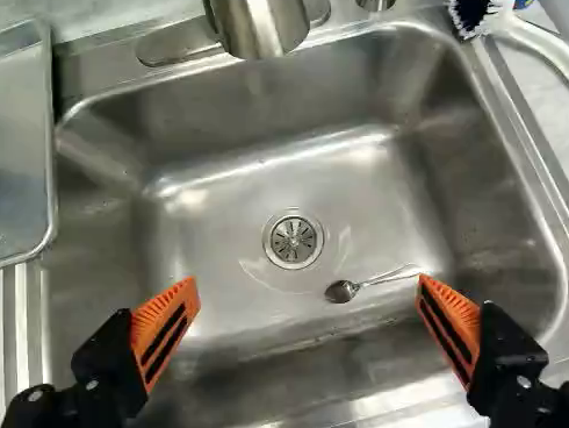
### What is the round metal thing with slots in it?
It is the sink's drain.

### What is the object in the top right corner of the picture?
A white brush with dark bristles

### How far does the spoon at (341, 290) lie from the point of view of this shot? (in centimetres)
47.4 cm

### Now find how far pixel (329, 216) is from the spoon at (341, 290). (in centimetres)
13.2 cm

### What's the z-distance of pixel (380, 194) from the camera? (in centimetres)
50.6 cm

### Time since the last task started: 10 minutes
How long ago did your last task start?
10 minutes ago

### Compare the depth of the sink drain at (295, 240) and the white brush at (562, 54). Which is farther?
The sink drain

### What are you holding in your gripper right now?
My gripper is open and isn't holding anything.

